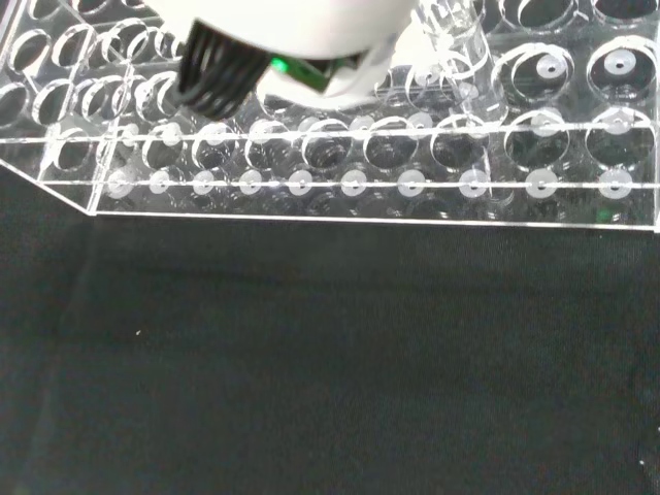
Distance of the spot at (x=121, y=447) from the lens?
about 25.0 cm

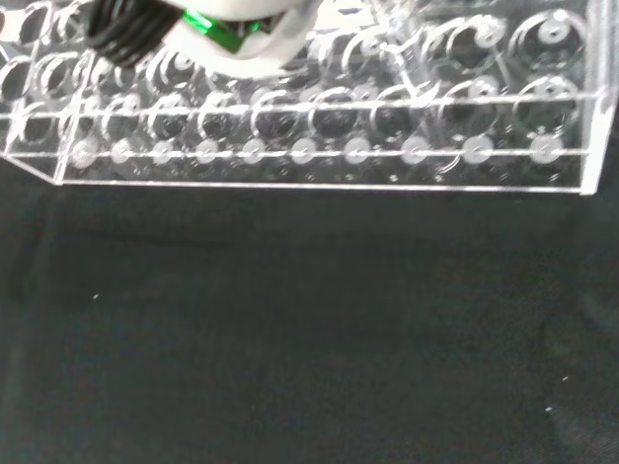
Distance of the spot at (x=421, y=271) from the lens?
about 22.8 cm

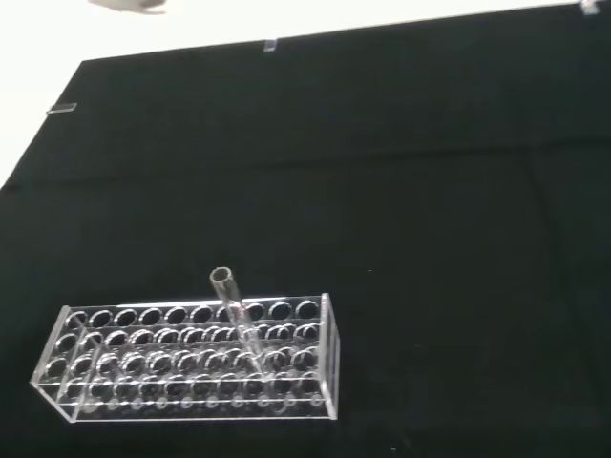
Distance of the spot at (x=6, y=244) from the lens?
about 72.6 cm

